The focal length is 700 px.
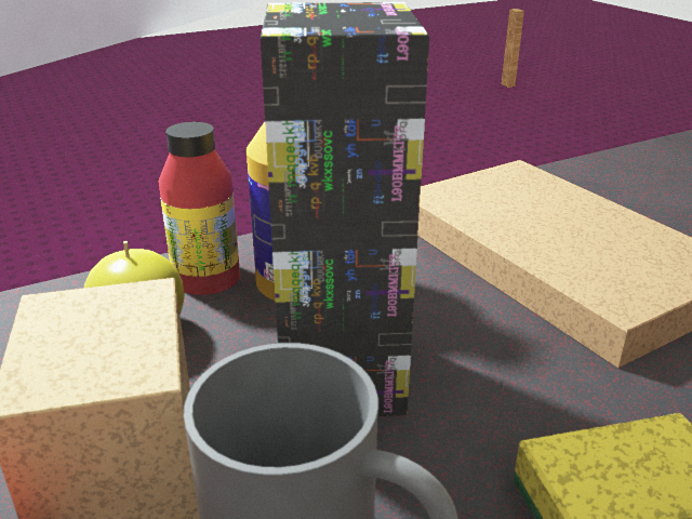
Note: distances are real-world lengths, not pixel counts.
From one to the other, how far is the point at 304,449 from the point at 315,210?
4.39 inches

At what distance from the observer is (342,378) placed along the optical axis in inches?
11.65

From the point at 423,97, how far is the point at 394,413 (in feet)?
0.57

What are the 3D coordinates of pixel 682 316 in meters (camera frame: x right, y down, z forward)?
(0.208, 0.035, 0.432)

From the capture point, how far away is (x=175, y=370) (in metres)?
0.28

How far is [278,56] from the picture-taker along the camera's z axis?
281mm

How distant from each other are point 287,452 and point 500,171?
1.184ft

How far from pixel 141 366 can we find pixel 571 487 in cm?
19.1

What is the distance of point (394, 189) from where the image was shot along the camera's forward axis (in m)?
0.31

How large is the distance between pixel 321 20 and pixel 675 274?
295 mm

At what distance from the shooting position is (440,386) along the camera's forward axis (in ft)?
1.32

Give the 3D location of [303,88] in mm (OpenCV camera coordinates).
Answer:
(-18, -70, 288)

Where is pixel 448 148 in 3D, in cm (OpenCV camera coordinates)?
(41.4, -44.9, 284.2)

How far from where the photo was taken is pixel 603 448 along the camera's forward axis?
32.4 cm

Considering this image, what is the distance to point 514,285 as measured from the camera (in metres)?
0.48

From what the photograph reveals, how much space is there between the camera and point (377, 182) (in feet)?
1.02

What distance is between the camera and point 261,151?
435mm

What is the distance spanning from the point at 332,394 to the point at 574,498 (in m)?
0.11
